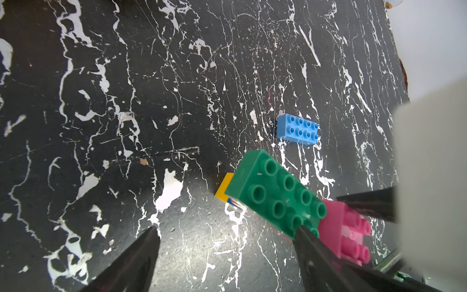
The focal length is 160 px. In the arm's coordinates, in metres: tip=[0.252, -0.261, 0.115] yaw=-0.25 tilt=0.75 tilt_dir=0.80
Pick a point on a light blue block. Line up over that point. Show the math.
Light blue block: pixel (297, 130)
Where the gripper would land: (190, 203)
Gap right in the image ≈ 0.148 m
Gap up in the image ≈ 0.088 m
Image right, in the arm's axes = (cos(yaw), sin(yaw)) = (cos(-0.25), sin(-0.25)) = (0.969, -0.247)
Image up, in the arm's axes = (-sin(yaw), cos(yaw)) = (0.247, 0.969)
Move = gap right * image right + gap up * image up = 0.148 * (0.969, -0.247) + 0.088 * (0.247, 0.969) = (0.165, 0.049) m
Target = tip + move = (0.252, -0.261) + (0.165, 0.049) = (0.417, -0.212) m
Distance to move = sqrt(0.165^2 + 0.049^2) = 0.172 m
Lined up already (within 0.02 m)? 0.172 >= 0.02, so no
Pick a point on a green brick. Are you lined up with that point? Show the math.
Green brick: pixel (263, 186)
Where the gripper would land: (190, 203)
Gap right in the image ≈ 0.016 m
Gap up in the image ≈ 0.026 m
Image right, in the arm's axes = (cos(yaw), sin(yaw)) = (cos(-0.25), sin(-0.25)) = (0.969, -0.247)
Image up, in the arm's axes = (-sin(yaw), cos(yaw)) = (0.247, 0.969)
Move = gap right * image right + gap up * image up = 0.016 * (0.969, -0.247) + 0.026 * (0.247, 0.969) = (0.022, 0.021) m
Target = tip + move = (0.252, -0.261) + (0.022, 0.021) = (0.274, -0.240) m
Distance to move = sqrt(0.022^2 + 0.021^2) = 0.030 m
Lined up (within 0.02 m)? 0.030 >= 0.02, so no
